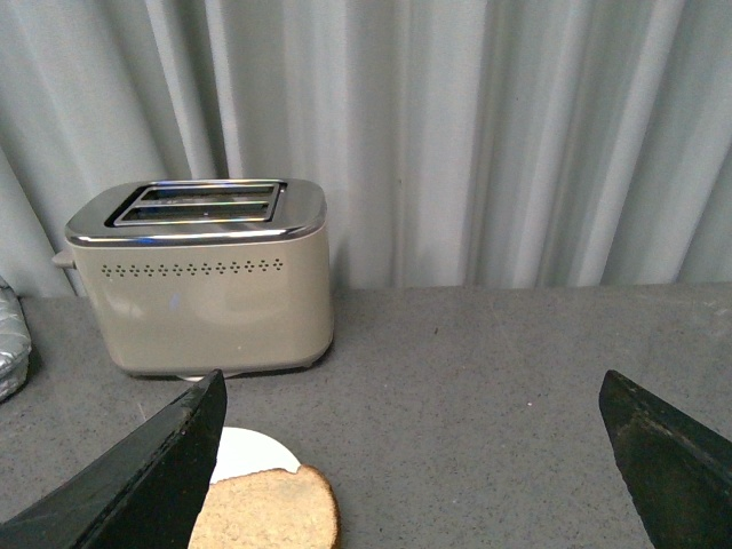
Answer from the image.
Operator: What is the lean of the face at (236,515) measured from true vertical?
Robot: 79 deg
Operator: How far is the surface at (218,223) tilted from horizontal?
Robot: 1 deg
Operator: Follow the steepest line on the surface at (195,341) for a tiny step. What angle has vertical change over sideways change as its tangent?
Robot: 87 deg
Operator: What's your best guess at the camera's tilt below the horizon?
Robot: 29 deg
